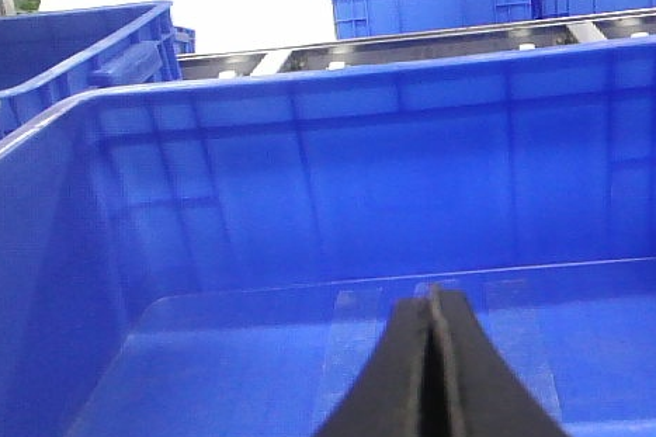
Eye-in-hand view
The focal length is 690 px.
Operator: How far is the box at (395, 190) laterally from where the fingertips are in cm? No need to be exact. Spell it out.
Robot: left: two centimetres
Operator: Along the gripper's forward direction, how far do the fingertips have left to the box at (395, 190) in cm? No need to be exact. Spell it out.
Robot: thirty-four centimetres
